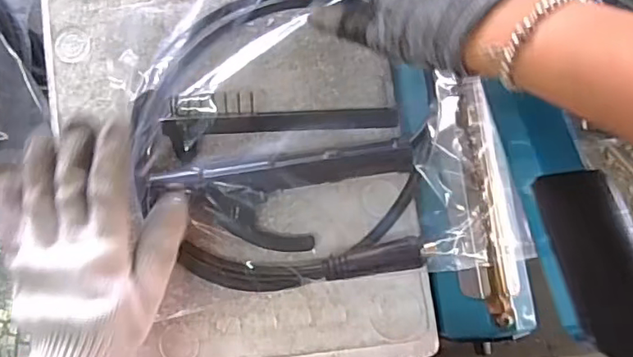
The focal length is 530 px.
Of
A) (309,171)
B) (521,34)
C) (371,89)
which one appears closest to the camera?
(521,34)

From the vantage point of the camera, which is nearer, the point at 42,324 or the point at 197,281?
the point at 42,324

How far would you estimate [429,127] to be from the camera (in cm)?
41.3

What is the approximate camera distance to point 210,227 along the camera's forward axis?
412 mm

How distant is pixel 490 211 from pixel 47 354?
321 millimetres

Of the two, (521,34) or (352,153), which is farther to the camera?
(352,153)

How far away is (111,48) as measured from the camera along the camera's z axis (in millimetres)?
412

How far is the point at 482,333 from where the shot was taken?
42.6 centimetres

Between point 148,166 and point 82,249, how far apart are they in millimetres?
92

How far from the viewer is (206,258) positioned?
1.329 ft

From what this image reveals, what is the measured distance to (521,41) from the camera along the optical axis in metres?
0.278

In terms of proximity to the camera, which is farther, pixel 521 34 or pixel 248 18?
pixel 248 18

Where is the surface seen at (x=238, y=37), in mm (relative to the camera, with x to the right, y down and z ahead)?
(-64, -116, 424)

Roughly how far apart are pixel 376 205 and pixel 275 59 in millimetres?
143

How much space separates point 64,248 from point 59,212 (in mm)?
24

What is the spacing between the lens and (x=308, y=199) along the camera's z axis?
16.87 inches

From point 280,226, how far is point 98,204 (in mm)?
150

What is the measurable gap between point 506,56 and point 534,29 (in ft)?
0.057

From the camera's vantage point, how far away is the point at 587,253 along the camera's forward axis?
30.1cm

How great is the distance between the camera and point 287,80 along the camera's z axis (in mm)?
432

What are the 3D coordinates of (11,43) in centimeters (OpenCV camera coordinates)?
(-26.5, -11.7, 41.9)

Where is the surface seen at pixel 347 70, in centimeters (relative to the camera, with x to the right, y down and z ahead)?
(2.4, -8.9, 43.8)

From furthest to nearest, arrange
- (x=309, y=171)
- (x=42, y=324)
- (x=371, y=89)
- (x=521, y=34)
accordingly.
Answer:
(x=371, y=89) > (x=309, y=171) > (x=42, y=324) > (x=521, y=34)
